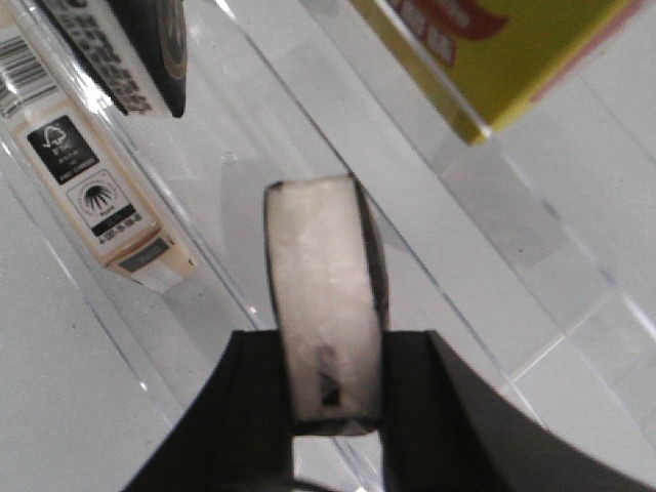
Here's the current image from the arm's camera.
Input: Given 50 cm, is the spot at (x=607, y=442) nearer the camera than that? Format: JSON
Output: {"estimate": true}
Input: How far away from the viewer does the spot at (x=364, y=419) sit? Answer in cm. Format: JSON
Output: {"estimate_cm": 9.5}
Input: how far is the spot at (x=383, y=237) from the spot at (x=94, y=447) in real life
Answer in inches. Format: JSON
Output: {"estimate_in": 6.7}
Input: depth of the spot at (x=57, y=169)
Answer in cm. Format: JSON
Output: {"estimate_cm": 17.2}
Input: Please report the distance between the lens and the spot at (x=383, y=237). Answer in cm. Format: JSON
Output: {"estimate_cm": 27.0}
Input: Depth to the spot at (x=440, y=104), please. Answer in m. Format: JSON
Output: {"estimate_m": 0.126}
